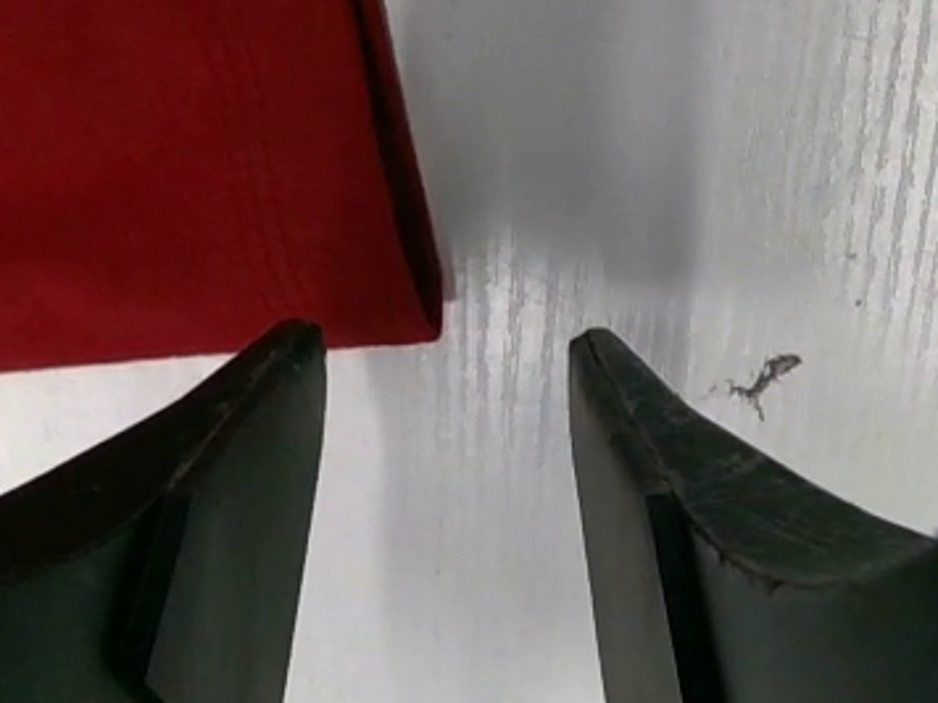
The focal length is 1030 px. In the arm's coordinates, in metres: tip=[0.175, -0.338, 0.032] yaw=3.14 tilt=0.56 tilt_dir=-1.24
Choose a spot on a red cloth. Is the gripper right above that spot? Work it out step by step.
Red cloth: at (17, 77)
Where the gripper would land: (470, 287)
Offset right in the image: about -0.070 m
Offset up in the image: about 0.034 m
Image right, in the arm's axes = (cos(yaw), sin(yaw)) = (cos(3.14), sin(3.14)) = (-1.000, 0.002)
Image up, in the arm's axes = (-sin(yaw), cos(yaw)) = (-0.002, -1.000)
Move = offset right * image right + offset up * image up = -0.070 * (-1.000, 0.002) + 0.034 * (-0.002, -1.000) = (0.070, -0.034) m
Target = tip + move = (0.175, -0.338) + (0.070, -0.034) = (0.245, -0.372) m
Distance to move = sqrt(0.070^2 + (-0.034)^2) = 0.078 m
Lined up (within 0.02 m)? 0.078 >= 0.02, so no
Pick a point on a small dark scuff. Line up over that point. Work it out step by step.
Small dark scuff: at (778, 367)
Where the gripper would land: (470, 287)
Offset right in the image: about 0.049 m
Offset up in the image: about -0.010 m
Image right, in the arm's axes = (cos(yaw), sin(yaw)) = (cos(3.14), sin(3.14)) = (-1.000, 0.002)
Image up, in the arm's axes = (-sin(yaw), cos(yaw)) = (-0.002, -1.000)
Move = offset right * image right + offset up * image up = 0.049 * (-1.000, 0.002) + (-0.010) * (-0.002, -1.000) = (-0.049, 0.010) m
Target = tip + move = (0.175, -0.338) + (-0.049, 0.010) = (0.126, -0.328) m
Distance to move = sqrt((-0.049)^2 + 0.010^2) = 0.050 m
Lined up before moving (within 0.02 m)? 0.050 >= 0.02, so no
